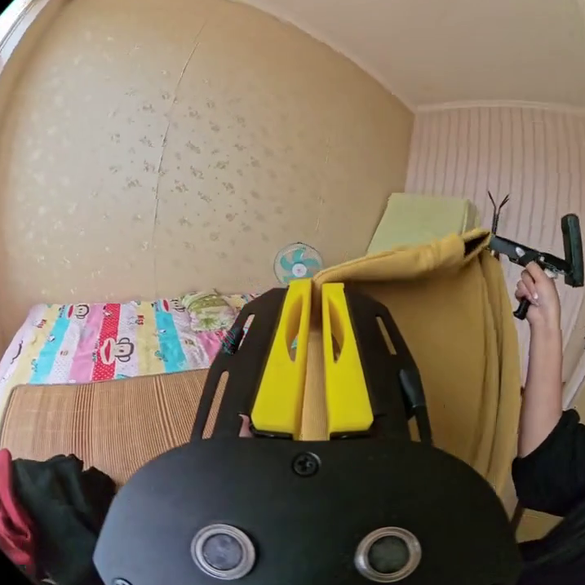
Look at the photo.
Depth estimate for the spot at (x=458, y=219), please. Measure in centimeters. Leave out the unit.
199.4
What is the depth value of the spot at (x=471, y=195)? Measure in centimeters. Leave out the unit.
205.7
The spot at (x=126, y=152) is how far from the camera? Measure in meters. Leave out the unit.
1.195
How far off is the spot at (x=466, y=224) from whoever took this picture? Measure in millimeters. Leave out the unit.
1929
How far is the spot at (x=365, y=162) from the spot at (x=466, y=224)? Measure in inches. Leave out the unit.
51.2
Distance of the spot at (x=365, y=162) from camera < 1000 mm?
No.
